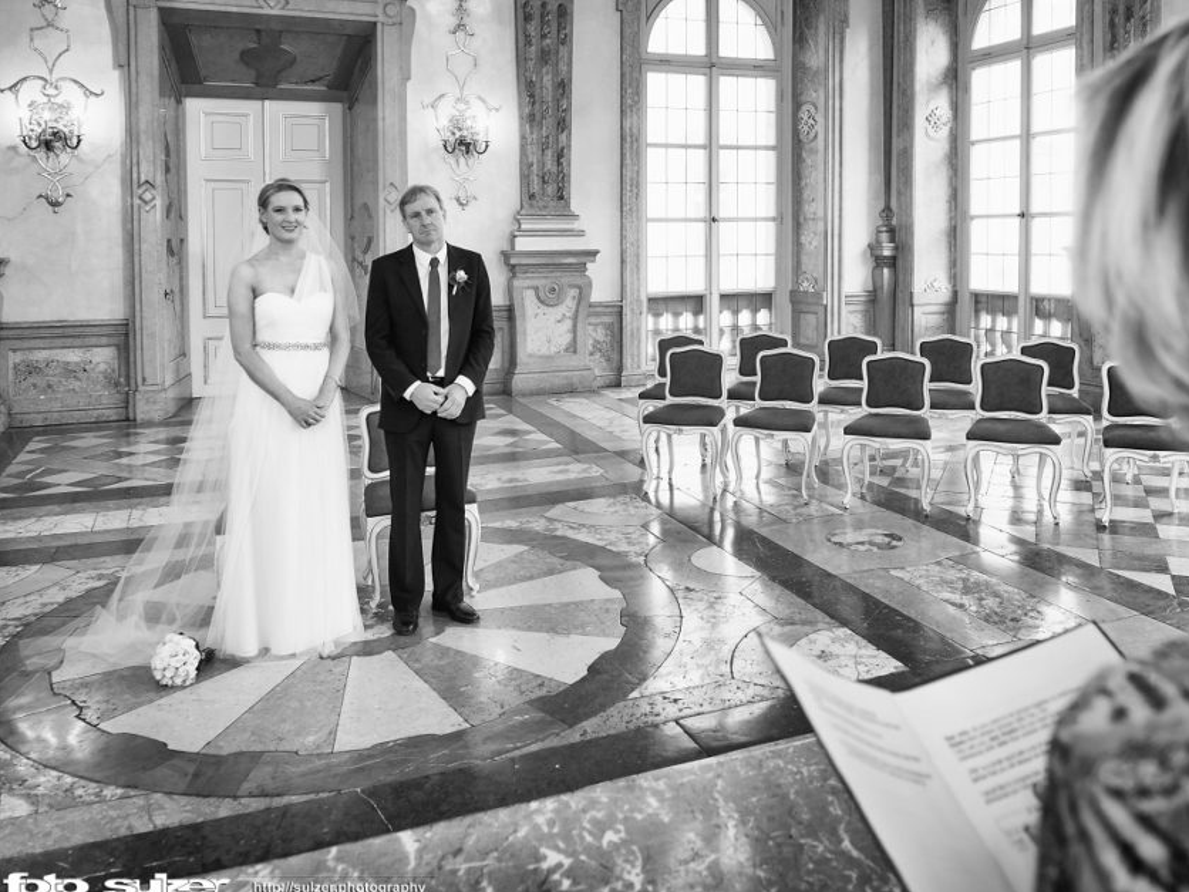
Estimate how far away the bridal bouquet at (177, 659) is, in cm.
381.6
